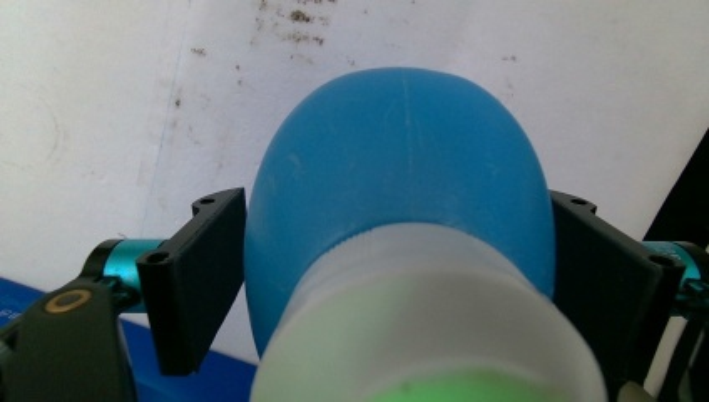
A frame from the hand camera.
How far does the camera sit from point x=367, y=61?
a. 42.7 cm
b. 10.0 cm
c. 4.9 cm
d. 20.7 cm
d
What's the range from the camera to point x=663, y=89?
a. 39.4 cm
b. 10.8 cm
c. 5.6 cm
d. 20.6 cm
d
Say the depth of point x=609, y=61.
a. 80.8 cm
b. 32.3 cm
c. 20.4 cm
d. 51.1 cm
c
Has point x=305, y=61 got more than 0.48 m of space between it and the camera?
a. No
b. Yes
a
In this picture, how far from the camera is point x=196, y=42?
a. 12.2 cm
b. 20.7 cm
b
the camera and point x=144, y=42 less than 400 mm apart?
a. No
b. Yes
b
